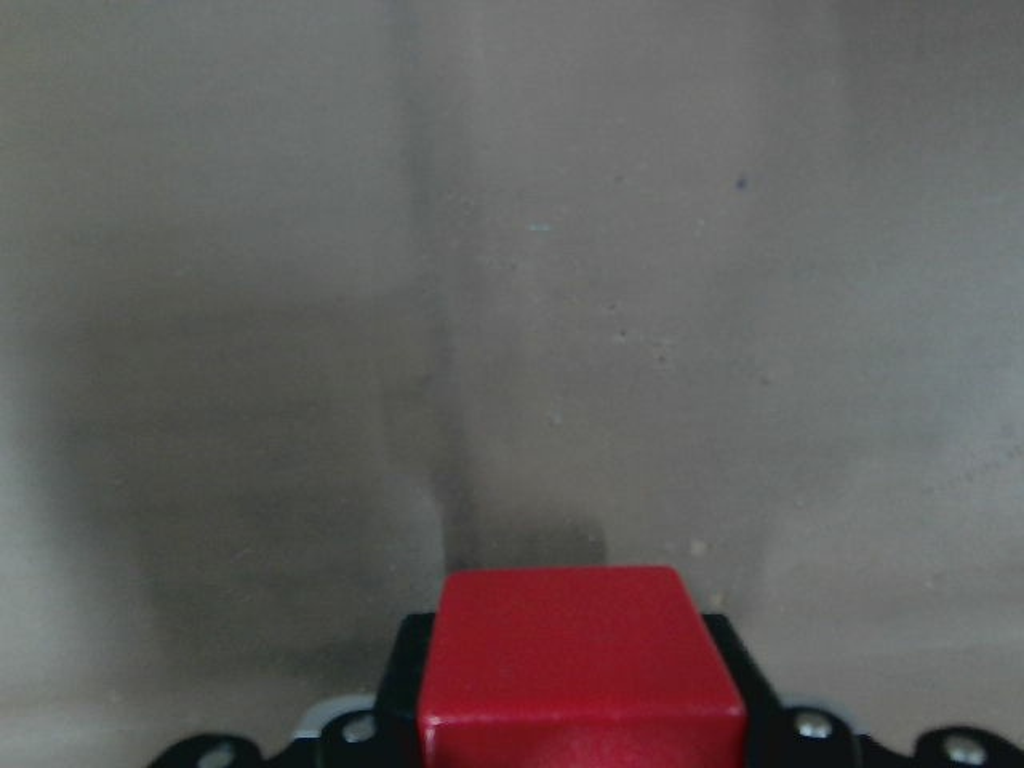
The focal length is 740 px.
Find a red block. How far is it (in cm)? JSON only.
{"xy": [564, 668], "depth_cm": 12.1}
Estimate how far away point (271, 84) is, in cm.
14.4
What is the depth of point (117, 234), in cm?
15.1
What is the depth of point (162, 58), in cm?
14.2
